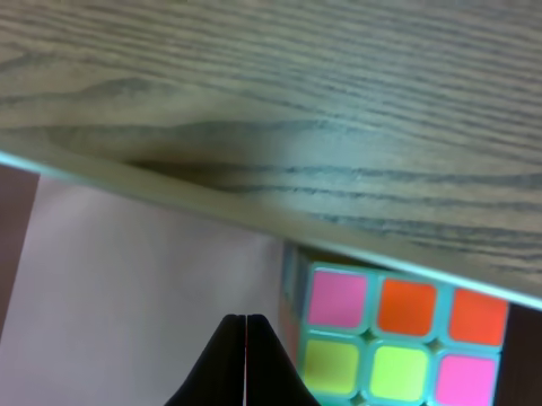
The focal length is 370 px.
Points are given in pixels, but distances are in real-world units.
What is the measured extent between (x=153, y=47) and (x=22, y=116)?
0.07 m

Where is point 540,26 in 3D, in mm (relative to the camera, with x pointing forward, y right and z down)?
(161, 111, -73)

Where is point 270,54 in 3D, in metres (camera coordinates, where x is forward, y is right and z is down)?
(0.155, -0.001, -0.063)

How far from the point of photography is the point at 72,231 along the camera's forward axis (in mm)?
151

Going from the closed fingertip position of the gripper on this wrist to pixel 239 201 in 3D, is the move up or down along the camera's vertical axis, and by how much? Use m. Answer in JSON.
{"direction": "up", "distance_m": 0.035}

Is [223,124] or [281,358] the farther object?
[223,124]

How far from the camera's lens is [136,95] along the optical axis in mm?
152

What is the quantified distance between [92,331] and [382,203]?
138 millimetres

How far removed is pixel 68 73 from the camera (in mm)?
150

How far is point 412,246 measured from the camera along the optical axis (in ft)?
0.53

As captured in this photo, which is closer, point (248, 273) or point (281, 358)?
point (281, 358)

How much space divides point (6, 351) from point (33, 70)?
0.410 feet

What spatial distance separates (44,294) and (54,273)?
11mm

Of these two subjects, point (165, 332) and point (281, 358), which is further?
point (165, 332)

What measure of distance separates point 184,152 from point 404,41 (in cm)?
10.4

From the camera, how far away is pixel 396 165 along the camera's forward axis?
0.16 m

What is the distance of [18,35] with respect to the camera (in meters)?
0.15

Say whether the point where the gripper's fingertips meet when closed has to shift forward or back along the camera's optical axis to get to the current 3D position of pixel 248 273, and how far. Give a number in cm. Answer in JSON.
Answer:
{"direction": "forward", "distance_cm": 6.2}

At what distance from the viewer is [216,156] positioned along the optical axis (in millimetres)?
156

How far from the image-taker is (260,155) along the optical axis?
15.7 cm

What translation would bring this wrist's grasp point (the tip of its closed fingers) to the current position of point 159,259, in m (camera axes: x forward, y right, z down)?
(0.060, -0.039, -0.010)

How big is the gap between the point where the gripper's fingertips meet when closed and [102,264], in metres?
0.09

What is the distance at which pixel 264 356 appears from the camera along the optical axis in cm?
7.0

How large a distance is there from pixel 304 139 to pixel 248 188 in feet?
0.10

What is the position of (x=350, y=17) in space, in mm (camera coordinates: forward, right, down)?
(156, 33, -78)
